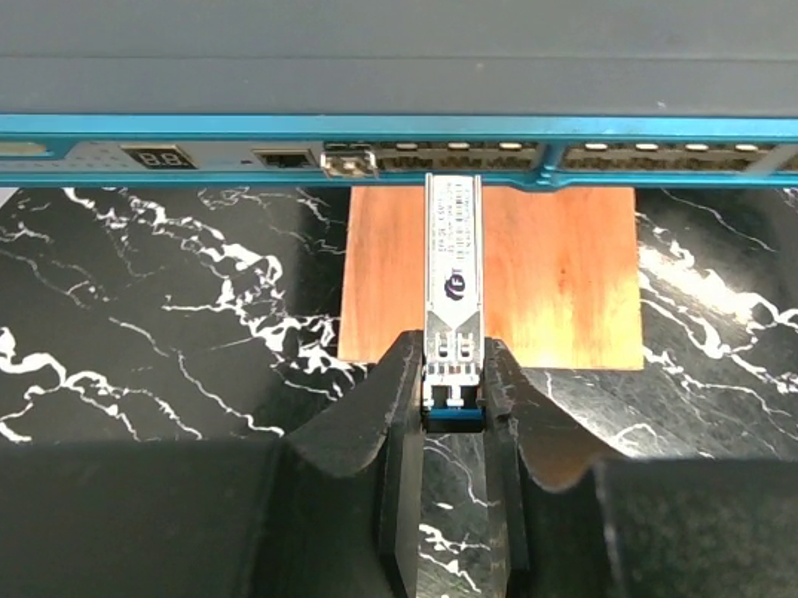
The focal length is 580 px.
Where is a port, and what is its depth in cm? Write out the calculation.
Position in the image: (150, 155)
Opposite edges: (128, 155), (188, 158)
Size in pixels = sqrt((188 - 128)^2 + (158 - 155)^2) = 60 px
True size: about 1.7 cm
Distance = focal length * true size / size in pixels = 580 * 1.7 / 60 = 16.4 cm
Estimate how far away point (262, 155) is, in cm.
16.5
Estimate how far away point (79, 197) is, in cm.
45.1
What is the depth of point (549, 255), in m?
0.441
